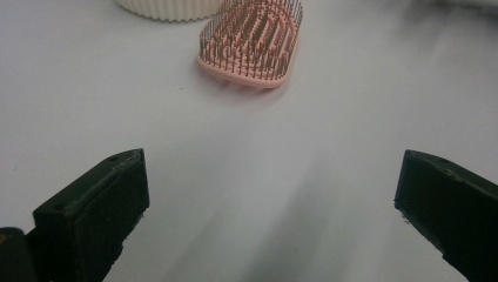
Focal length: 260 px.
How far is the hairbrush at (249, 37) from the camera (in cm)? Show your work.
Real size ≈ 8.2 cm
Endpoints: (203, 28), (294, 47)
Apparent size = sqrt((294 - 203)^2 + (47 - 28)^2) = 93 px
Distance from the camera = focal length * real size / apparent size = 260 * 8.2 / 93 = 22.9 cm
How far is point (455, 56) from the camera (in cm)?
25.9
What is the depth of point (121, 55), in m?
0.202
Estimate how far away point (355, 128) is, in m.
0.187
